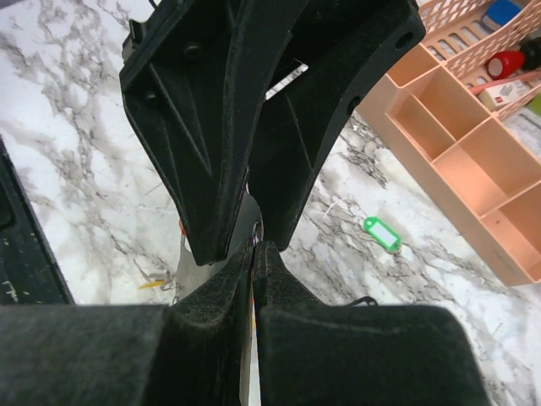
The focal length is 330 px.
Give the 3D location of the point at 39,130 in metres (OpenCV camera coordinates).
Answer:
(-0.307, -0.097, 0.433)

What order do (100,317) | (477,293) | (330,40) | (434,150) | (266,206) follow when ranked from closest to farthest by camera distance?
(100,317), (330,40), (266,206), (477,293), (434,150)

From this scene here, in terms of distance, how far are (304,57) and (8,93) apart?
49.0 cm

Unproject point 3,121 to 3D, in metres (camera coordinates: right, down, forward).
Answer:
(-0.357, -0.110, 0.437)

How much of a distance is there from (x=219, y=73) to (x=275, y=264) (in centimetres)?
7.2

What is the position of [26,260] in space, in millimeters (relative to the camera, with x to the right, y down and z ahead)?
(-282, 65, 378)

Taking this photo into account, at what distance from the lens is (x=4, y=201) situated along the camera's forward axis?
0.396 metres

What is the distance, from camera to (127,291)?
36.8 centimetres

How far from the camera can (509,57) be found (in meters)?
0.443

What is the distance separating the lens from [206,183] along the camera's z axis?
12.8 cm

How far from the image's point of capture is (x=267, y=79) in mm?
111

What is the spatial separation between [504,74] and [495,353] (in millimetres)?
360

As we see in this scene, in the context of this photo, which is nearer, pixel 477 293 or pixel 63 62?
pixel 477 293

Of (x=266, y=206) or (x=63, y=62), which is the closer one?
(x=266, y=206)

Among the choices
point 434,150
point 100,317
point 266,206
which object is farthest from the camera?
point 434,150

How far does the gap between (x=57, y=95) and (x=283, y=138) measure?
1.432 feet

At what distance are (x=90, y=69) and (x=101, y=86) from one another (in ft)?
0.117

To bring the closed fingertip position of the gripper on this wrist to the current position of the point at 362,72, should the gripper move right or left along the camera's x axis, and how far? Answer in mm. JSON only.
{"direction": "right", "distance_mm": 44}

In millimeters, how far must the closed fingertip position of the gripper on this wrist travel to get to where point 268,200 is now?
25

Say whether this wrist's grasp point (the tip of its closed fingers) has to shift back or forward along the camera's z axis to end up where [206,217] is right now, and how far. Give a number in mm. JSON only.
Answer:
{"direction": "back", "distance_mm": 20}

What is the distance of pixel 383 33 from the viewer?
0.130 m

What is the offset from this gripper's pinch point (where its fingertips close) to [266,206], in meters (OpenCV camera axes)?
(0.004, -0.017, 0.014)

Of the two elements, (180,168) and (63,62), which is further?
(63,62)

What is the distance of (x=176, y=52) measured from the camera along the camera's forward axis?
12.1cm

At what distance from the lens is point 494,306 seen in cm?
36.9

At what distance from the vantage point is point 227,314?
6.8cm

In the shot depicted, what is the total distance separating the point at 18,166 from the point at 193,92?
408mm
